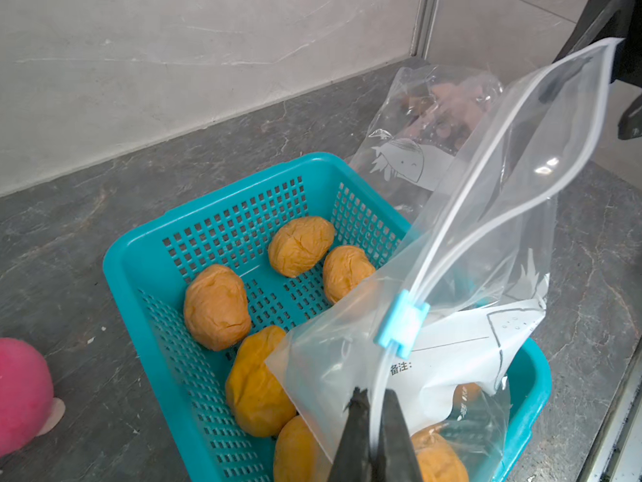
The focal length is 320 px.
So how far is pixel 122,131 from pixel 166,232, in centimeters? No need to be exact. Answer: About 32 centimeters.
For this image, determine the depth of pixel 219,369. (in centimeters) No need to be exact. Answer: About 37 centimeters.
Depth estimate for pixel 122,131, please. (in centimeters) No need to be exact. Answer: About 59 centimeters.
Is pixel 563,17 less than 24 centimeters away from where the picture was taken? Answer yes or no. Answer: No.
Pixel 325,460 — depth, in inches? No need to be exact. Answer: About 10 inches.
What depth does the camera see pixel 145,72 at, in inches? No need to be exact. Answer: About 22 inches.
